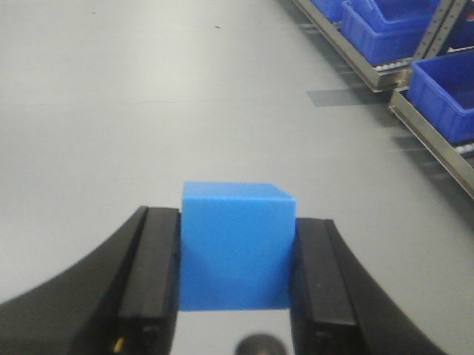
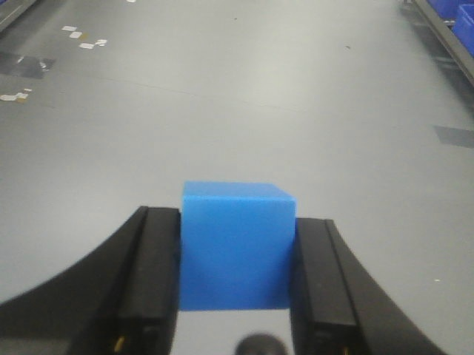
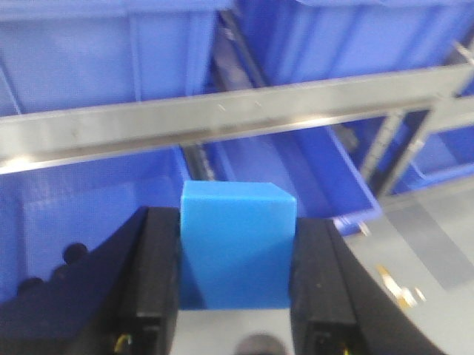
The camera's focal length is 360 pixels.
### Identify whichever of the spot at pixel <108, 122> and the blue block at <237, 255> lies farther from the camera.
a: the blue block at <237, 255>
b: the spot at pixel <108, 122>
b

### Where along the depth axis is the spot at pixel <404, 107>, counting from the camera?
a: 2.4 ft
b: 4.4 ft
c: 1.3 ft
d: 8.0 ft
a

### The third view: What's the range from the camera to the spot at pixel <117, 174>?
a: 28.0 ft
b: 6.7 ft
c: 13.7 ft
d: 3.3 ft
d

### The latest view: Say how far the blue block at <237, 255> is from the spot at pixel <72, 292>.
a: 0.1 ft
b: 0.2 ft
b

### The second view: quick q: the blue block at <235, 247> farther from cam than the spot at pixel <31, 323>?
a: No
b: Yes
b

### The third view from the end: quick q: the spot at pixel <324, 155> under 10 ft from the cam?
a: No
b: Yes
b

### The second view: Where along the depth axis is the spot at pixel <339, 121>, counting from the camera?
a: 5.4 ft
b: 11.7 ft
a

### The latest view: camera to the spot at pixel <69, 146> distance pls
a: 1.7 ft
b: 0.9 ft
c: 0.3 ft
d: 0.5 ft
a

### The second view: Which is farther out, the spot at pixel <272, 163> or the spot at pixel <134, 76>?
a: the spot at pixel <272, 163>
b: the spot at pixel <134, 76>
b

